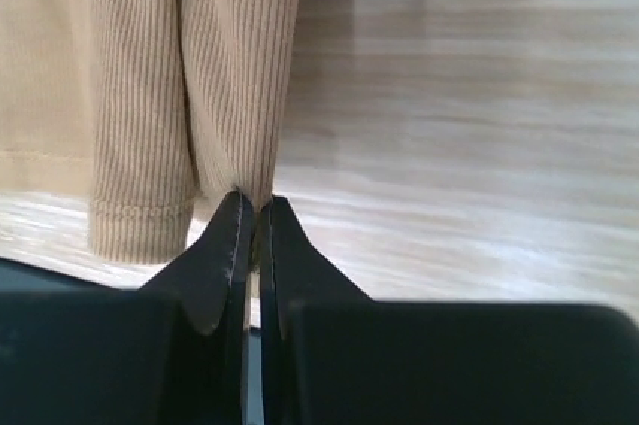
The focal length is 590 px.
Q: Would lifting the ribbed hem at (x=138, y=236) straight up in the picture leave it on the left side of the image?
A) no
B) yes
A: B)
Q: A hand reaching in from which edge of the photo is less likely to knock the ribbed hem, left or right?
A) right
B) left
A: A)
